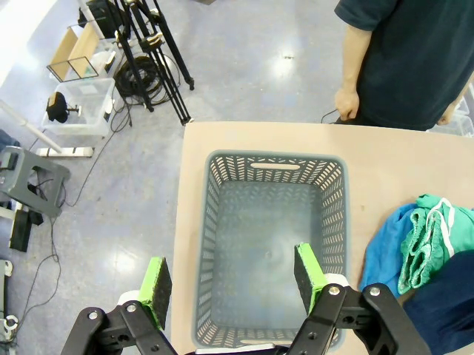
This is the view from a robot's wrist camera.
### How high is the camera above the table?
It's 0.508 m up.

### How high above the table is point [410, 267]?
It's 0.054 m up.

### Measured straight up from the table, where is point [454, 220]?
Its height is 0.065 m.

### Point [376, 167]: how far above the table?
Its height is 0.000 m.

